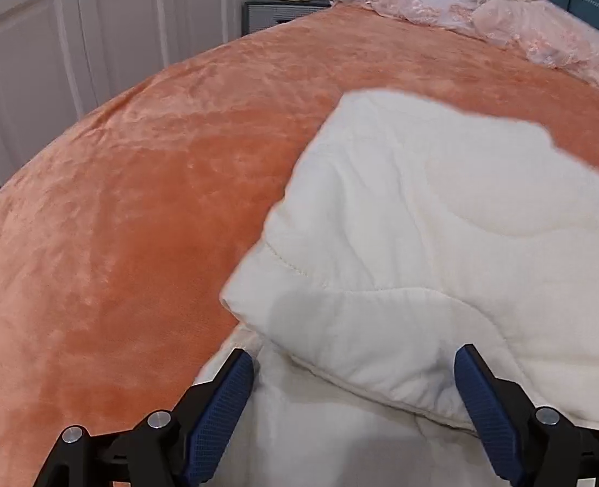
Question: Quick one: depth of the surface at (205, 385)? Measure in inches. Answer in JSON.
Answer: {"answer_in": 3.5}

Question: Point to the orange bed cover. Answer in JSON.
Answer: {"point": [107, 234]}

